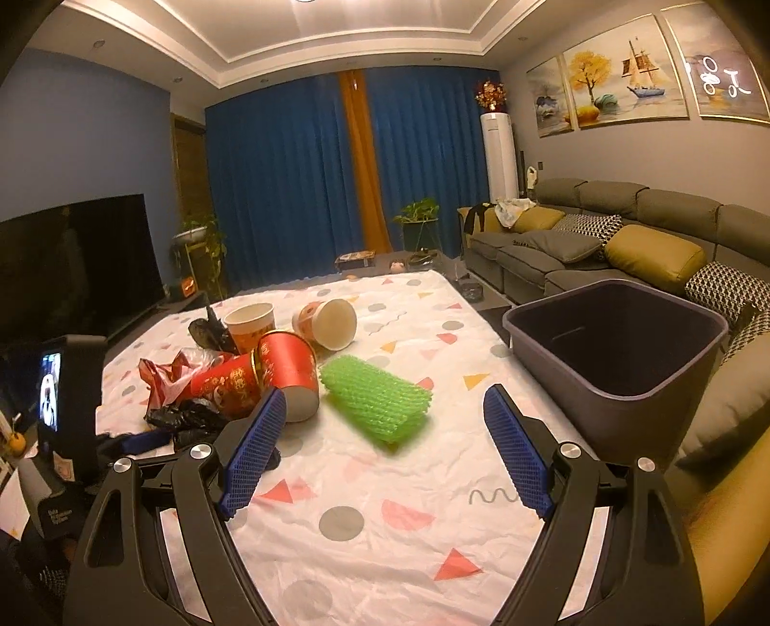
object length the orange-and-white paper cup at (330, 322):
9.3 cm
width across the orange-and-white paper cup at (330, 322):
6.1 cm
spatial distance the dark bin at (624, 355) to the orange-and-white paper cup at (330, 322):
43.8 cm
